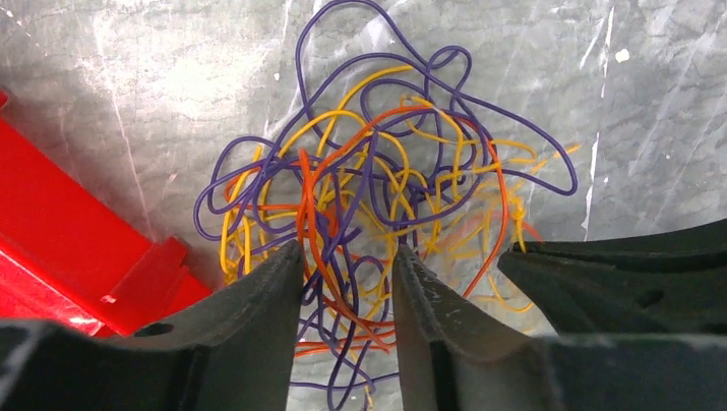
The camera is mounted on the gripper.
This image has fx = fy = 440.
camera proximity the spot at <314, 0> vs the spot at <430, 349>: the spot at <430, 349>
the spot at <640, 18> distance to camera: 8.1 inches
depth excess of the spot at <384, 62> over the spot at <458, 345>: 4.9 inches
